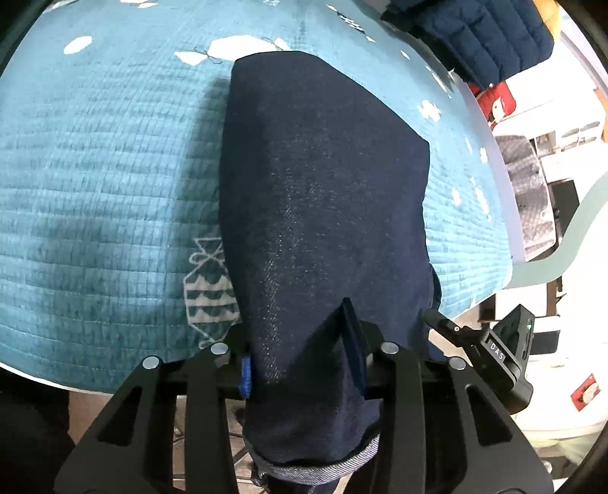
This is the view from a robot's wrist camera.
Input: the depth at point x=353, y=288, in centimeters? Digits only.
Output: 14.4
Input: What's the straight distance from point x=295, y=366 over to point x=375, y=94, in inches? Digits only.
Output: 15.2
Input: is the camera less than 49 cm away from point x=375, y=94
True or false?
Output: True.
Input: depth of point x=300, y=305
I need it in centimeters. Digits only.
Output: 11.1
